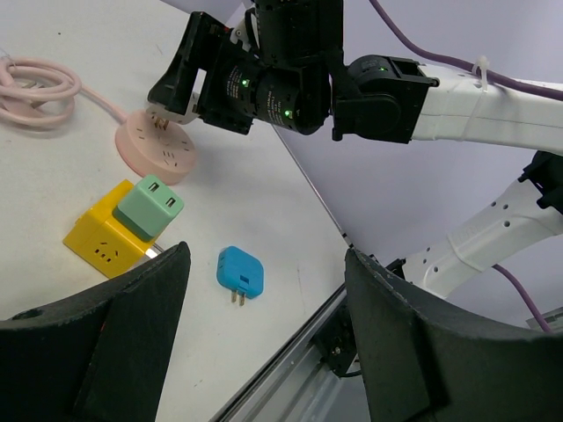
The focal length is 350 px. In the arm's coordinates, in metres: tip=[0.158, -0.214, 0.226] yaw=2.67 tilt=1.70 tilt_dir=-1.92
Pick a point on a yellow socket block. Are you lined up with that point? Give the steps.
Yellow socket block: at (98, 237)
Spot straight below the gripper: (61, 393)
Offset right in the picture ≈ -0.038 m (measured parallel to the ground, though from here the point appears right of the landing spot)
Offset up in the picture ≈ 0.105 m
Picture right, in the arm's axes = (cos(yaw), sin(yaw)) = (cos(2.67), sin(2.67)) = (-0.891, 0.454)
Picture up, in the arm's axes = (-sin(yaw), cos(yaw)) = (-0.454, -0.891)
Move = offset right × picture right + offset up × picture up = -0.038 × (-0.891, 0.454) + 0.105 × (-0.454, -0.891) = (-0.014, -0.111) m
New position = tip + move = (0.158, -0.214) + (-0.014, -0.111) = (0.144, -0.325) m
Distance to move = √((-0.014)² + (-0.111)²) = 0.112 m
Lined up (within 0.02 m)? 0.112 ≥ 0.02, so no
